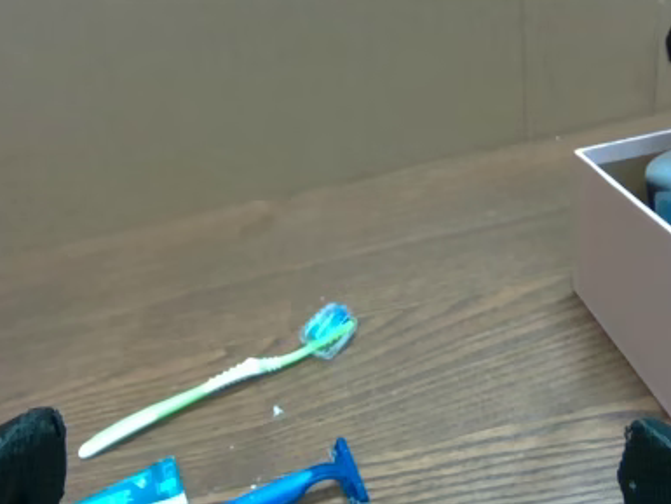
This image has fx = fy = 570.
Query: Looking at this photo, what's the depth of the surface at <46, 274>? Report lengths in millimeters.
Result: Its depth is about 579 mm.
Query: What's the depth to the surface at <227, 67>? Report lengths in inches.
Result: The depth is 21.7 in.
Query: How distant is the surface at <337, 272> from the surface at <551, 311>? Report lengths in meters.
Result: 0.172 m
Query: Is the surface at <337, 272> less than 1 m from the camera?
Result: yes
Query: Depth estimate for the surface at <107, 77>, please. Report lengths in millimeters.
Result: Roughly 546 mm.
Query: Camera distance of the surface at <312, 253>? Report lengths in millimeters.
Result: Somewhere near 501 mm.
